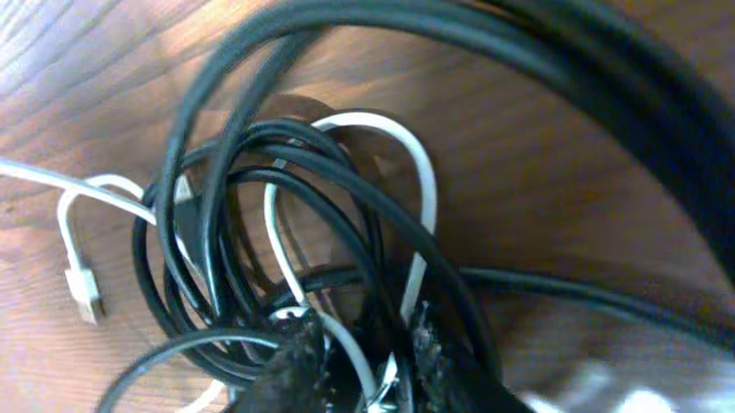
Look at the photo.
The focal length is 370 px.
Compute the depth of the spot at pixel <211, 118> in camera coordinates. 11.3 centimetres from the camera.
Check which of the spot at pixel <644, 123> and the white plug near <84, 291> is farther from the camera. The white plug near <84, 291> is more distant.
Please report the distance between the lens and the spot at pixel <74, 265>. It's roughly 17.8 centimetres from the lens.
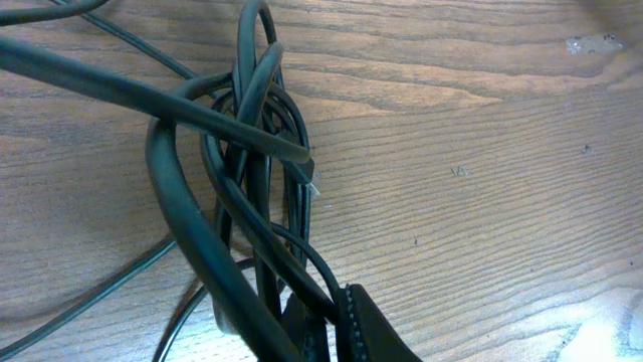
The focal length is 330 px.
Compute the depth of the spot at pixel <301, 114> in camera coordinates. 19.3 centimetres from the camera.
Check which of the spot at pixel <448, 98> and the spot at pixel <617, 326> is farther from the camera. The spot at pixel <617, 326> is more distant.
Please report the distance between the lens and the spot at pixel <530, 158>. It's roughly 25.9 centimetres from the lens.
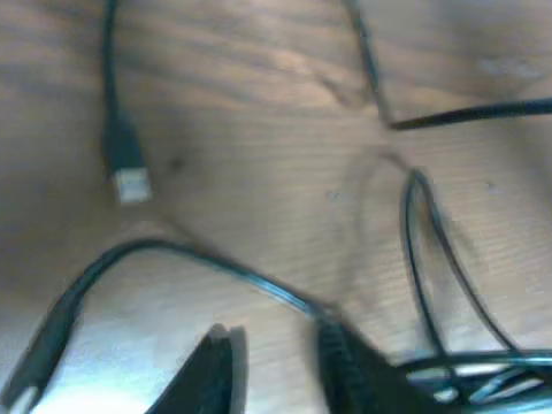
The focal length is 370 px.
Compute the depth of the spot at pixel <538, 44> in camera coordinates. 33.1 centimetres from the camera.
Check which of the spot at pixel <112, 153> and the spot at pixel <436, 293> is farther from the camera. The spot at pixel <436, 293> is more distant.
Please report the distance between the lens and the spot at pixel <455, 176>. It's roughly 26.1 centimetres from the lens.
